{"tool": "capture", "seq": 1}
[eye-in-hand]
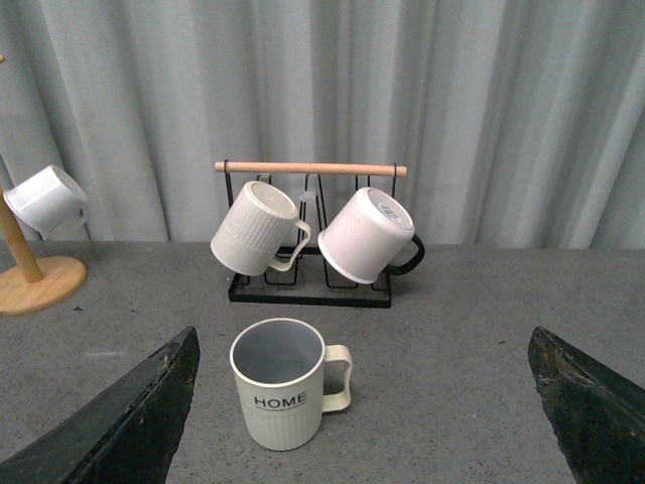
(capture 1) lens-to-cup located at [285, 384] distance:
32.1 cm
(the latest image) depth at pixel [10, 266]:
63.3 cm
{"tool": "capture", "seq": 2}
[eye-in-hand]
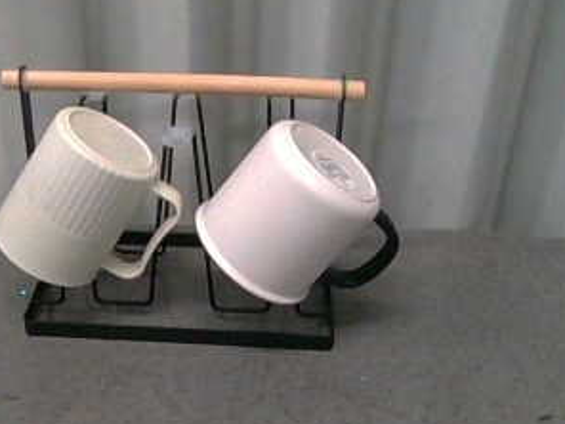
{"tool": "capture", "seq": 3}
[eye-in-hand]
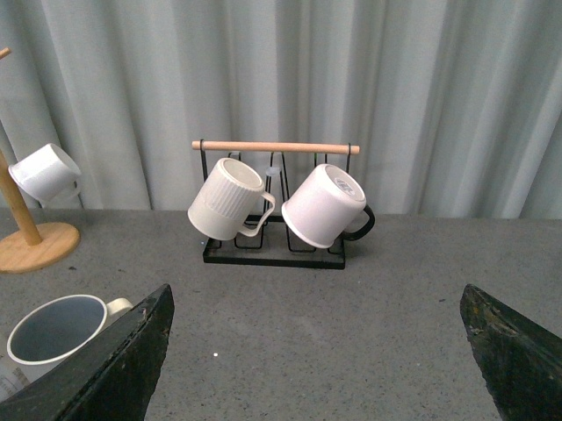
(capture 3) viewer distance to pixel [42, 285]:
51.1 cm
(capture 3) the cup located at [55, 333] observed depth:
35.5 cm
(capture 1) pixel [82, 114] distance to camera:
57.2 cm
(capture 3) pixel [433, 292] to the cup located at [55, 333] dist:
47.1 cm
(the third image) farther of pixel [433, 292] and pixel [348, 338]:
pixel [433, 292]
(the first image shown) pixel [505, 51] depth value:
55.6 cm
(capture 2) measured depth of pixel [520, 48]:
66.1 cm
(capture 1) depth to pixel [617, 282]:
59.9 cm
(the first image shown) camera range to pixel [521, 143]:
63.3 cm
